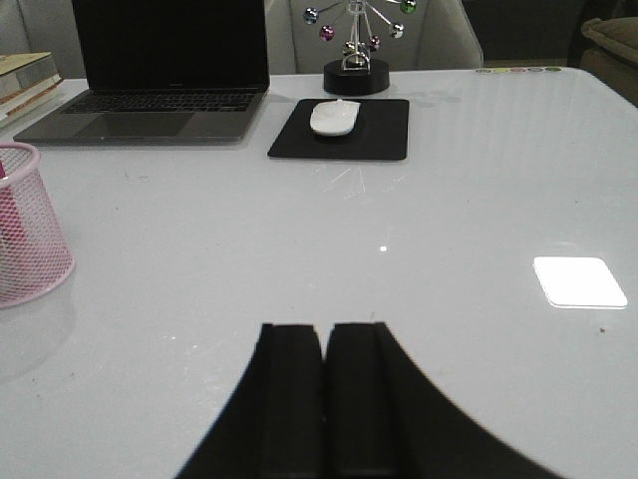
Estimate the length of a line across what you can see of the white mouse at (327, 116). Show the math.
True size ~ 6.0 cm
Endpoints: (311, 113), (355, 122)
Size in the image = sqrt((355 - 311)**2 + (122 - 113)**2) = 45 px
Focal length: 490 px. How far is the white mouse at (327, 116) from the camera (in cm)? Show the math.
Distance from the camera = focal length * true size / size in the image = 490 * 6.0 / 45 = 65.3 cm
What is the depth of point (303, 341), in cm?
10.7
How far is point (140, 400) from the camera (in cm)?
29.7
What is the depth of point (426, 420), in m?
0.079
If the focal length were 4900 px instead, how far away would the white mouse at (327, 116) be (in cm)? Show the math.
Distance from the camera = focal length * true size / size in the image = 4900 * 6.0 / 45 = 653.3 cm
